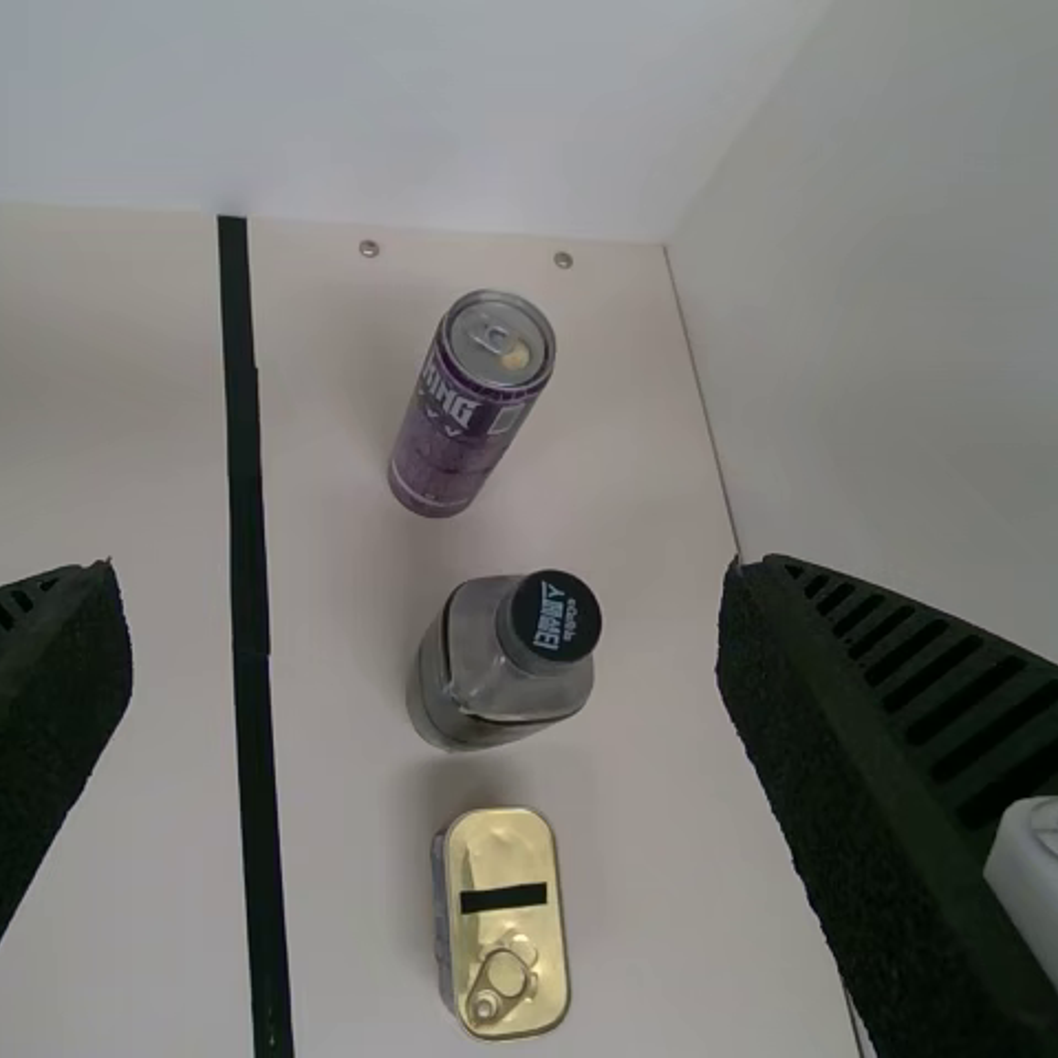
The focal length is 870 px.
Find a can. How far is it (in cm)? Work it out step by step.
Pixel: (488, 369)
Edge pixels: (416, 384), (519, 425)
Size in pixels = √((519 − 416)² + (425 − 384)²) = 111 px
Physical size ≈ 5.4 cm
Distance from the camera = focal length × physical size ÷ size in pixels = 870 × 5.4 ÷ 111 = 42.3 cm
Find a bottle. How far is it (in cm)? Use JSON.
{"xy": [501, 673], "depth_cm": 35.7}
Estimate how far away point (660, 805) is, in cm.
49.4
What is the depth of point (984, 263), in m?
0.39
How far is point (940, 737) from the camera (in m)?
0.08
